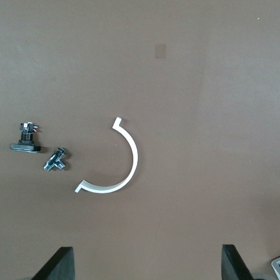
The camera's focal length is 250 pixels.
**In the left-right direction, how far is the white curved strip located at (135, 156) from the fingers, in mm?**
Maybe 57 mm left.

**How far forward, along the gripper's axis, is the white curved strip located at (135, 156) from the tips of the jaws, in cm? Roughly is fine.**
Approx. 41 cm.

